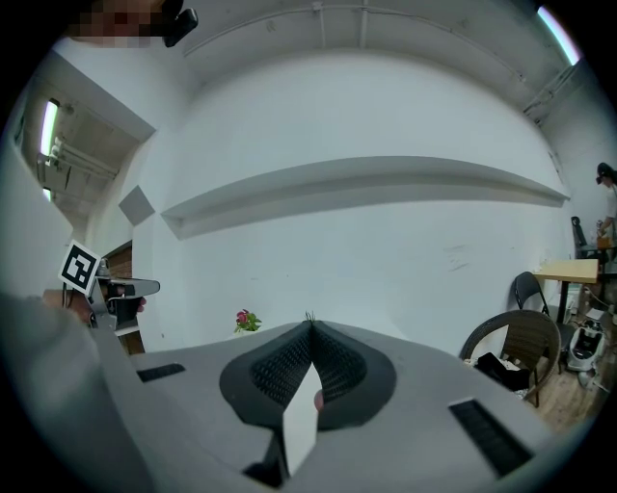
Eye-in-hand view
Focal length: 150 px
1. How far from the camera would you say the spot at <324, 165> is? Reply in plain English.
I'd estimate 0.565 m.
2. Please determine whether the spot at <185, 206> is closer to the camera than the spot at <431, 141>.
no
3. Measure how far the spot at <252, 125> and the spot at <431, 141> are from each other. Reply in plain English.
0.932 m or so.
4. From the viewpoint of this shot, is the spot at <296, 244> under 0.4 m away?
no
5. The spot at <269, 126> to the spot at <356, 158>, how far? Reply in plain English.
Just about 0.481 m.
